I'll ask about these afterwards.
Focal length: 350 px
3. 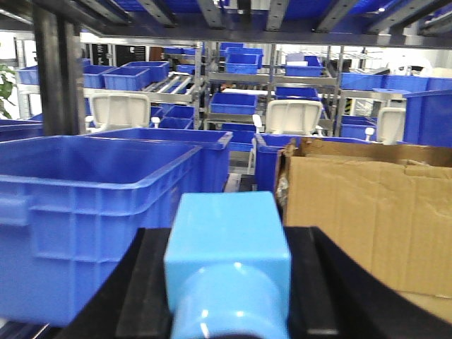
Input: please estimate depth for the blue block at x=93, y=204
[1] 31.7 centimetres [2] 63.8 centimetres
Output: 1
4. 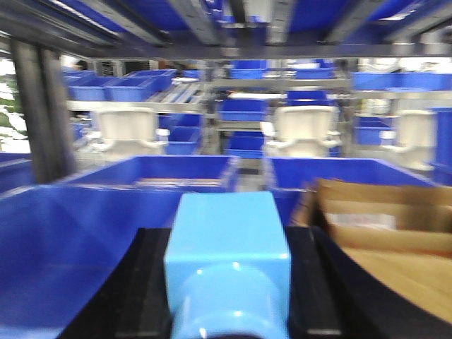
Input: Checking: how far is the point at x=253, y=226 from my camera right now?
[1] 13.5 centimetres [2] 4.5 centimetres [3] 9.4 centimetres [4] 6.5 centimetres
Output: 3
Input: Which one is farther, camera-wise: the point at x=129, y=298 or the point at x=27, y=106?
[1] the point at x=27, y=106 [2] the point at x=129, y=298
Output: 1
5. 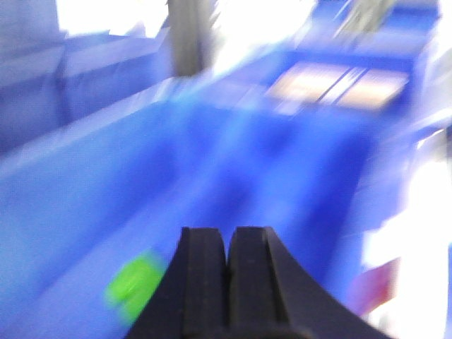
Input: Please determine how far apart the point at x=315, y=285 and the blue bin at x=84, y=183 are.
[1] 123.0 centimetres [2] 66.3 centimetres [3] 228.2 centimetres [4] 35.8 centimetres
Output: 4
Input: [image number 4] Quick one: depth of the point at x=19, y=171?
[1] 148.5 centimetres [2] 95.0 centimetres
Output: 2
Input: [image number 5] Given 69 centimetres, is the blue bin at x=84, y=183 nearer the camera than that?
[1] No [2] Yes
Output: 2
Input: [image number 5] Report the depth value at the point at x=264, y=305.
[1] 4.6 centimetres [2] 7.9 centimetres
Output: 2
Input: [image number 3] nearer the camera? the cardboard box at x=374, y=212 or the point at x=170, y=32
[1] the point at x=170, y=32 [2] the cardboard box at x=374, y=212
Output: 2
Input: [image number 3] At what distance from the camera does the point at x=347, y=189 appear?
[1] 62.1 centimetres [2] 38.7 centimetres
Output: 2
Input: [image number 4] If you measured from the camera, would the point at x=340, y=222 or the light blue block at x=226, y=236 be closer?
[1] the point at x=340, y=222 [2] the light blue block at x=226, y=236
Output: 2
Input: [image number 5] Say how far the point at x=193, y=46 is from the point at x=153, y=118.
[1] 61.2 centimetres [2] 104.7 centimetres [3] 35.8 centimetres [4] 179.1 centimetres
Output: 3
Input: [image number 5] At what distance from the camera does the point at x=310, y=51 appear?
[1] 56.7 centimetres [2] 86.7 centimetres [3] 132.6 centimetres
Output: 2
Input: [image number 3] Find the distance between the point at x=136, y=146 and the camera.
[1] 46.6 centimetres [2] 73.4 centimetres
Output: 2
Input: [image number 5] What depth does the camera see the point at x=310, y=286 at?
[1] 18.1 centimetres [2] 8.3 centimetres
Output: 2
